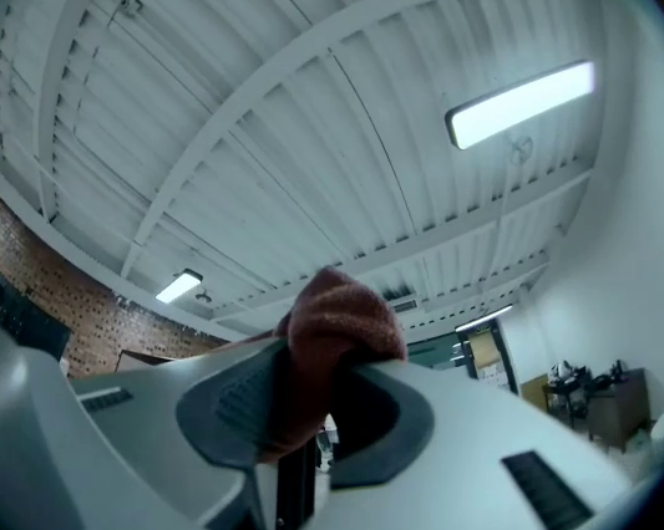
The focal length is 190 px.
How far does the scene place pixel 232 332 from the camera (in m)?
3.269

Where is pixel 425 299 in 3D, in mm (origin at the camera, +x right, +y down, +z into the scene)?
(1544, 576, 3023)

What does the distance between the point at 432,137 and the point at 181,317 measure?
3.822 metres

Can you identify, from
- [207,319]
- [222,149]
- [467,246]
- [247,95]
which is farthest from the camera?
[207,319]

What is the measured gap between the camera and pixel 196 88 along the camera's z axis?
2.055 feet

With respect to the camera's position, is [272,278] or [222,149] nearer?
[222,149]

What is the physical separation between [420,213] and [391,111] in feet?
2.911

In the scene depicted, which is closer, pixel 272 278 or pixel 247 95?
pixel 247 95

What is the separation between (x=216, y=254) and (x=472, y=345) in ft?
17.339

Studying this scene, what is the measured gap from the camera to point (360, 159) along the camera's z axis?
1135 millimetres

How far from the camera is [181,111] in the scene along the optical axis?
0.702 metres

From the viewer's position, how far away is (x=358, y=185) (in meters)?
1.297

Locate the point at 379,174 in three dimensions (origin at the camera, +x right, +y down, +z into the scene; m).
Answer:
(0.345, -0.625, 1.235)

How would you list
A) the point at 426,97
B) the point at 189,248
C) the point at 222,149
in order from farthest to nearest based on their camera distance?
the point at 189,248 → the point at 222,149 → the point at 426,97

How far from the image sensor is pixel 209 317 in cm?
295.9

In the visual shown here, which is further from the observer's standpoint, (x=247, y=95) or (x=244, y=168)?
(x=244, y=168)

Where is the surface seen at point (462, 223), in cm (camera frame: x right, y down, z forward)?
(119.5, -35.2, 154.6)

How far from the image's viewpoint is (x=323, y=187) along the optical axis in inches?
50.48

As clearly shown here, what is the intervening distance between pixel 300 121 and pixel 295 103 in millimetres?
105

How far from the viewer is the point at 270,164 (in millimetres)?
1097

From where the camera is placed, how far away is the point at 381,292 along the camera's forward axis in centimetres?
268.1

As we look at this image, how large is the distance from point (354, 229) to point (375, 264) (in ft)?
1.415

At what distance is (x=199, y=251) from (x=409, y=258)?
2.136 meters
